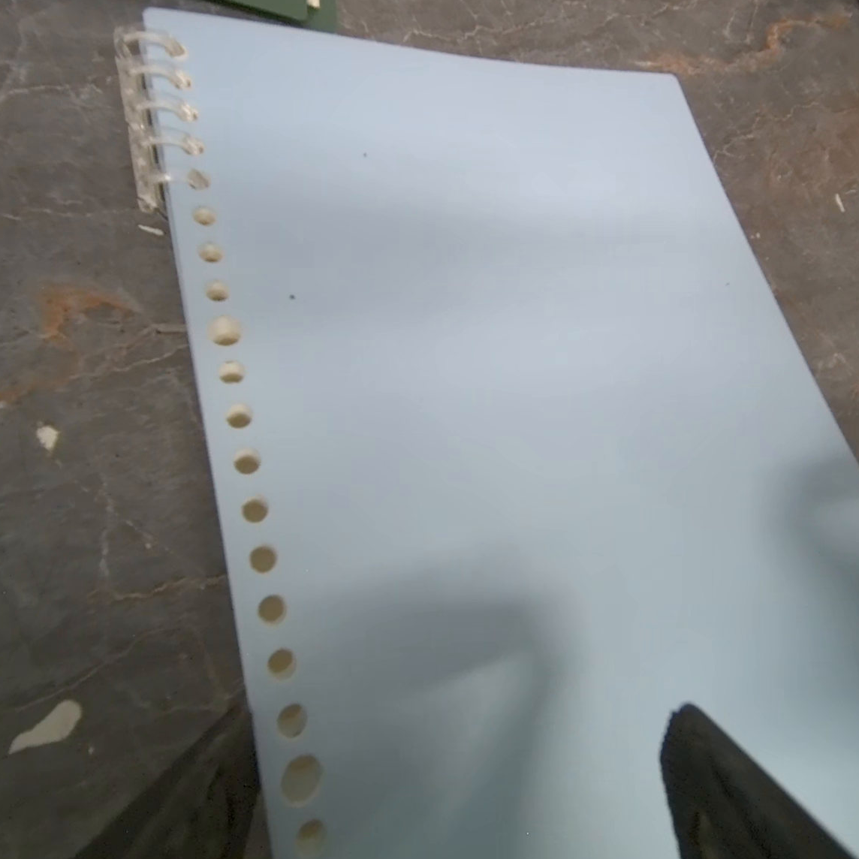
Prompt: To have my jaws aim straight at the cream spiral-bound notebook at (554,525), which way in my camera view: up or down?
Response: up

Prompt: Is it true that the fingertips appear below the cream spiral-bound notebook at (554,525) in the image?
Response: yes

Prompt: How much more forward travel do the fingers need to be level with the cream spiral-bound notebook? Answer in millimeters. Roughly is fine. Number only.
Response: 41

